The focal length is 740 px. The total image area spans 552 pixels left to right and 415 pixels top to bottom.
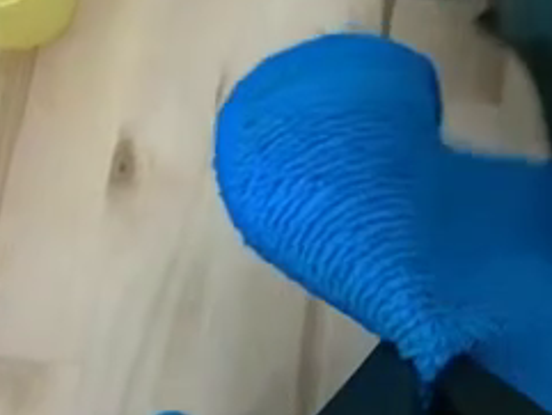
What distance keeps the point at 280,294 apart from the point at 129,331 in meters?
0.050

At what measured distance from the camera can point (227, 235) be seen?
0.250m

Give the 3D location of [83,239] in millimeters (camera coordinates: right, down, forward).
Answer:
(-62, 11, 249)

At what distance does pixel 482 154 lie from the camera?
0.256 meters

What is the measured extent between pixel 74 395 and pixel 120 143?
0.273 ft

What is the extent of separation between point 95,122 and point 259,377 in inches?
3.98

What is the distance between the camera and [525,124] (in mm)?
260

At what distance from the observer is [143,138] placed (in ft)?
0.840

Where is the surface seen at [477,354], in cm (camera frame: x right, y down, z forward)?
(2.7, 2.0, 9.6)

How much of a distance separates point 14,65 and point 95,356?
101 mm

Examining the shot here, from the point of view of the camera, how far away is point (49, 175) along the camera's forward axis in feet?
0.829

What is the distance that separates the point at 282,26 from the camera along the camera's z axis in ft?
0.870

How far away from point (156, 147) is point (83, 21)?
0.168 feet

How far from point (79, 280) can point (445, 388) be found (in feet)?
0.593

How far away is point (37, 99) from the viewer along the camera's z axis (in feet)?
0.847

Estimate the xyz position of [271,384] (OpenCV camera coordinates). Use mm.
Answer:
(-1, 57, 240)

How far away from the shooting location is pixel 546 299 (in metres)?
0.243

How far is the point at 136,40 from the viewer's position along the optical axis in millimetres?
263
